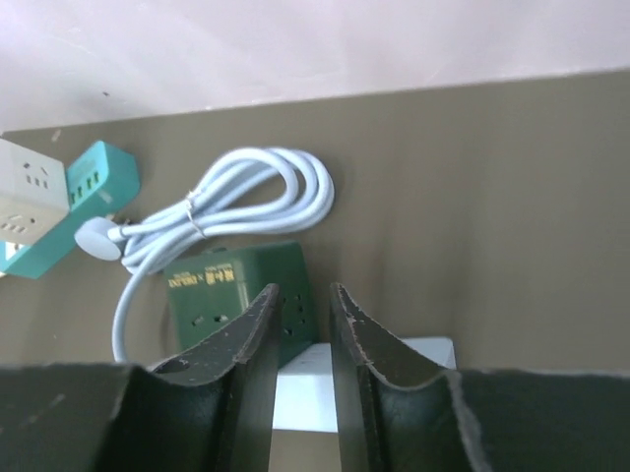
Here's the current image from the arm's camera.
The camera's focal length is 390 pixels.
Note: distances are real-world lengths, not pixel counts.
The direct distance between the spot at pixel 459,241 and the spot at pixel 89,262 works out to 12 inches.
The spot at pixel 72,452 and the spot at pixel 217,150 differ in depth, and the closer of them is the spot at pixel 72,452.
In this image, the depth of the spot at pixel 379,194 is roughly 9 inches.
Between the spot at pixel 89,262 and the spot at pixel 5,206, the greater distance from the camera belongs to the spot at pixel 89,262.
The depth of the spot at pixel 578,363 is 6 inches.
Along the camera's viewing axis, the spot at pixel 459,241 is 8 inches out.
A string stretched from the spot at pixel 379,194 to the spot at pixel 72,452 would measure 8 inches.
